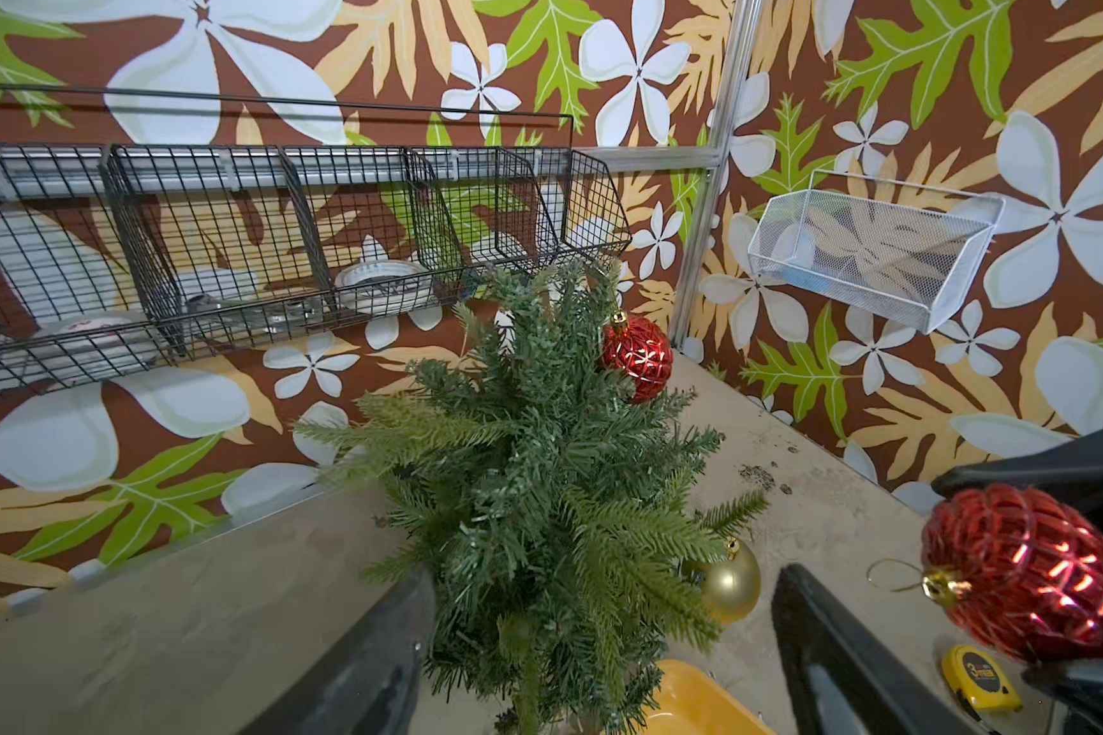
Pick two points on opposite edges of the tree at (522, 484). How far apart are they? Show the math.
Actual size ≈ 24.1 cm
Edge pixels: (434, 360), (659, 675)
Size in pixels = √((659 − 434)² + (675 − 360)²) = 387 px
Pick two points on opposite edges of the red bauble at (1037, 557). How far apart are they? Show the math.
Actual size ≈ 5.0 cm
Edge pixels: (989, 644), (1067, 506)
Size in pixels = √((1067 − 989)² + (644 − 506)²) = 159 px
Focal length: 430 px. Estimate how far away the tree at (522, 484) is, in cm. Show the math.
Distance = focal length × actual size ÷ size in pixels = 430 × 24.1 ÷ 387 = 26.8 cm
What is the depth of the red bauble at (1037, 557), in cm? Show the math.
Distance = focal length × actual size ÷ size in pixels = 430 × 5.0 ÷ 159 = 13.5 cm
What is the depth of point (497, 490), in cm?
18.6
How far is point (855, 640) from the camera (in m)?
0.071
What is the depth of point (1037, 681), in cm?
13.2
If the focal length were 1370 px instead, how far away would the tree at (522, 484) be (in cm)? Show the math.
Distance = focal length × actual size ÷ size in pixels = 1370 × 24.1 ÷ 387 = 85.3 cm
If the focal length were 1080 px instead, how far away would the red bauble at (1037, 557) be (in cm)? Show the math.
Distance = focal length × actual size ÷ size in pixels = 1080 × 5.0 ÷ 159 = 34.0 cm
